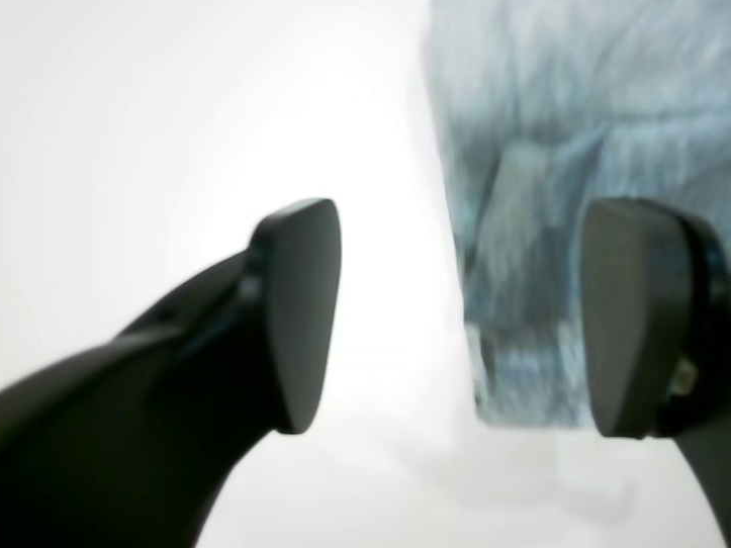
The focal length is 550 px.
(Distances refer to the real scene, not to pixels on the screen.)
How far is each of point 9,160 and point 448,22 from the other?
198 mm

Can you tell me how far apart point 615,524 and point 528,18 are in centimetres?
19.5

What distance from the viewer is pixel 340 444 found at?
24.3cm

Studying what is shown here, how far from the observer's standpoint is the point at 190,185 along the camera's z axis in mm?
241

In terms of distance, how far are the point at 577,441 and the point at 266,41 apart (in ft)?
0.637

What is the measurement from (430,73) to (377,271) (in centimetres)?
7.8

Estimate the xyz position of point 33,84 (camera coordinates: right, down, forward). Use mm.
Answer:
(-133, -79, 257)

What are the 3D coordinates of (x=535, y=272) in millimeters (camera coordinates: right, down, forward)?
(60, 0, 187)

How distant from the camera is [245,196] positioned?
233mm

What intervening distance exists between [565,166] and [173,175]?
0.515 ft

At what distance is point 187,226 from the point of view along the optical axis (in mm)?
245

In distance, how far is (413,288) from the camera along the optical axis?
0.713 ft

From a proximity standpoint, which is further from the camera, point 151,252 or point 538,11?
point 151,252

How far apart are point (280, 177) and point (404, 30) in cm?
7.4

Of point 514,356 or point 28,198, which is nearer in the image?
point 514,356

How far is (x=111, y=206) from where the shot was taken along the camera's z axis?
10.08 inches

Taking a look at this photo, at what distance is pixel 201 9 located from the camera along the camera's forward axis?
0.734 ft

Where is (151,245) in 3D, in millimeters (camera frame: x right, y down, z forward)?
(-87, -12, 253)

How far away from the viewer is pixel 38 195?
0.268 m

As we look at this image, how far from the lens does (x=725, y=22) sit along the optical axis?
15.8cm
